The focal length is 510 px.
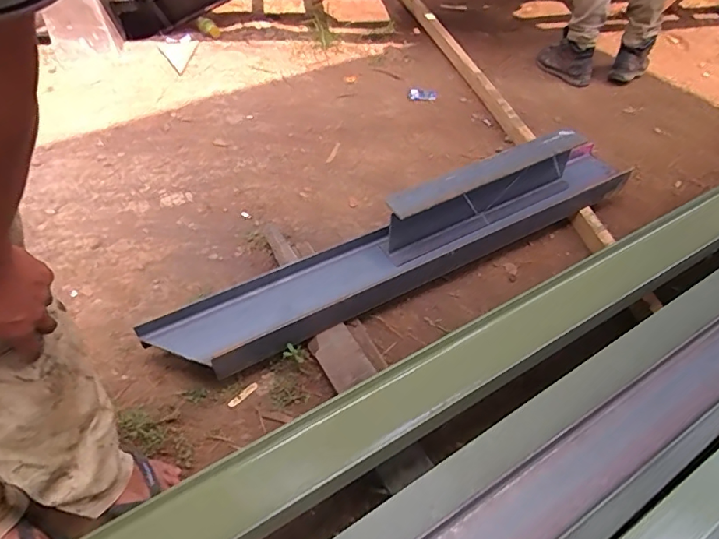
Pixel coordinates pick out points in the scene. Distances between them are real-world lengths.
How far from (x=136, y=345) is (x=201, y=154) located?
695mm

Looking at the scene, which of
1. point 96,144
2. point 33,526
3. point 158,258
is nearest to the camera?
point 33,526

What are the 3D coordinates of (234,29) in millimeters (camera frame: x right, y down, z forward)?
(-522, -1006, 2148)

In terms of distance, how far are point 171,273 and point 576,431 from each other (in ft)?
3.152

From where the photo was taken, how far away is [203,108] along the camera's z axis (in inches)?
69.82

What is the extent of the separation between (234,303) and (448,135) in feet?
3.347

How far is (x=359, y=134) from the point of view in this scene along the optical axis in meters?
1.734

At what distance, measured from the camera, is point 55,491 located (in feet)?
2.537

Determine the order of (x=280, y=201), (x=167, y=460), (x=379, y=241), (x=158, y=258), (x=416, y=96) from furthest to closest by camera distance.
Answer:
(x=416, y=96) → (x=280, y=201) → (x=158, y=258) → (x=379, y=241) → (x=167, y=460)

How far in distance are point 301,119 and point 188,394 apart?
3.517 ft

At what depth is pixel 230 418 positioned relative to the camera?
0.993 meters

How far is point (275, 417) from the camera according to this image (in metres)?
0.992

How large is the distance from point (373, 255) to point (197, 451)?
1.756ft

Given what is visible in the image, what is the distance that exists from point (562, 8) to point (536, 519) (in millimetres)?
2454

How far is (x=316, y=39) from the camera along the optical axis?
6.931ft

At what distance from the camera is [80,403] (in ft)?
2.496

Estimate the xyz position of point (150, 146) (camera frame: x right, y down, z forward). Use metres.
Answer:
(-0.650, -0.384, 1.620)

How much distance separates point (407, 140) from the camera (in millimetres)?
1676

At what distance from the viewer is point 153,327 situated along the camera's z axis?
1.020 meters

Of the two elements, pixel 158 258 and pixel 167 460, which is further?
pixel 158 258

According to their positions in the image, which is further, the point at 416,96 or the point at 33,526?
the point at 416,96

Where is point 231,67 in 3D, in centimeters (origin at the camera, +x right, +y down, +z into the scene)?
(-48.9, -77.9, 197.9)

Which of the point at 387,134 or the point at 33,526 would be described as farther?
the point at 387,134
